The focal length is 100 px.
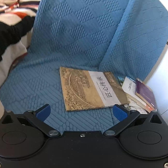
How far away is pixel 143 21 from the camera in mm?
309

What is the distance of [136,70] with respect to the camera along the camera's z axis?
506 mm

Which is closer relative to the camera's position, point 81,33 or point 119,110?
point 119,110

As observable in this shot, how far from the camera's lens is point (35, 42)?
1.173ft

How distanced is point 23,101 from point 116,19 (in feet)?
1.497

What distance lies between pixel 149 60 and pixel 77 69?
0.426 metres

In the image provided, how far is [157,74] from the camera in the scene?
1.860 feet

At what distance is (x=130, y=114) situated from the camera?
0.093 meters

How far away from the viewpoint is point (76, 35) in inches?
14.94

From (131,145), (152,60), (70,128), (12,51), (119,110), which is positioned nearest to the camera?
(131,145)

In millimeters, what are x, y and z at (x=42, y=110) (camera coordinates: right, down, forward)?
(-51, 32, 106)

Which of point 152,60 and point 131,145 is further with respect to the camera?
point 152,60

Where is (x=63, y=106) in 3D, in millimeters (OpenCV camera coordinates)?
(-55, 62, 249)

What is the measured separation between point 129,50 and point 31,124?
1.561ft

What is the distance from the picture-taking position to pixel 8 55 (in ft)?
0.748

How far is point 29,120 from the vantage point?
0.071m

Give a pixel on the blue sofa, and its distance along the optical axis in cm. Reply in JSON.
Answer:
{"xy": [77, 42], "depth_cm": 40.3}

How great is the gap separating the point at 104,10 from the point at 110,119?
1.365ft

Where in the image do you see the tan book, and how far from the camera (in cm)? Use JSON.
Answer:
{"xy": [89, 89], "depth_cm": 33.1}
